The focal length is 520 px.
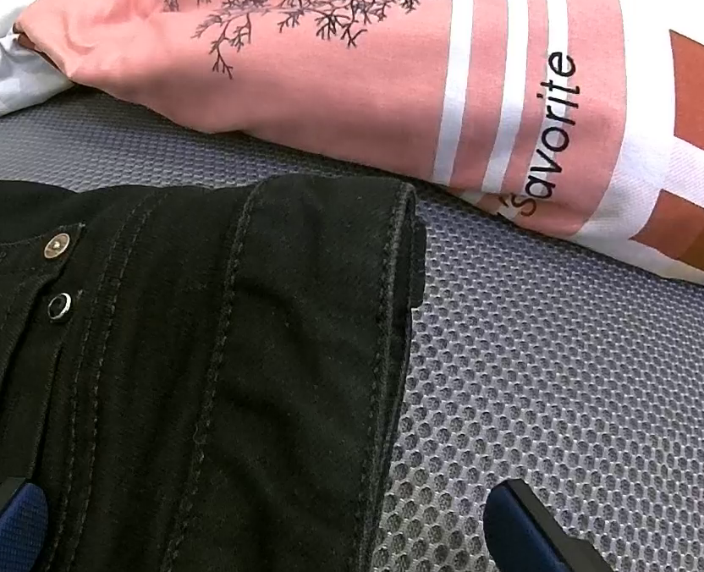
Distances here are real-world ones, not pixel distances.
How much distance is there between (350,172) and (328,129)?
0.109ft

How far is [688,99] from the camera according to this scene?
176 millimetres

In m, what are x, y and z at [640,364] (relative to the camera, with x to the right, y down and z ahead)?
(0.117, 0.028, 0.185)

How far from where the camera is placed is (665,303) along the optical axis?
213 mm

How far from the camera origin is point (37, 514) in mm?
84

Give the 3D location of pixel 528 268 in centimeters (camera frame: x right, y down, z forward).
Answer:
(7.6, -0.8, 21.6)

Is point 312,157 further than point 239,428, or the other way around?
point 312,157

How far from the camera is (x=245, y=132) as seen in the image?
0.25 m

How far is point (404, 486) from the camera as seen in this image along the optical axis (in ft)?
0.46

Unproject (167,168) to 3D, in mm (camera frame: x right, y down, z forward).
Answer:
(-91, -60, 246)

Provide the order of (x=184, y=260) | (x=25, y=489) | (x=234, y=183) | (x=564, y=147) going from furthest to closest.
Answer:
(x=234, y=183), (x=564, y=147), (x=184, y=260), (x=25, y=489)

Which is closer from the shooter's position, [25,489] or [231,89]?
[25,489]

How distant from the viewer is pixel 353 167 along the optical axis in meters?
0.25

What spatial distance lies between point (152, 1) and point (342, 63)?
5.91 inches

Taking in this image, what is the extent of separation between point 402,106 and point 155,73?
0.12m

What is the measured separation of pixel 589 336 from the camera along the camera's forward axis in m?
0.19

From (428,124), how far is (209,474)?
16.3 cm

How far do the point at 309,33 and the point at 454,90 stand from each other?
64 mm

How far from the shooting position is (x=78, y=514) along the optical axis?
0.09m

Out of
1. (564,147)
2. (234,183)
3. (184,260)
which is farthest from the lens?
(234,183)

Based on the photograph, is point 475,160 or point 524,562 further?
point 475,160

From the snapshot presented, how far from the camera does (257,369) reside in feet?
0.32

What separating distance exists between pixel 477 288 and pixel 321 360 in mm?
121
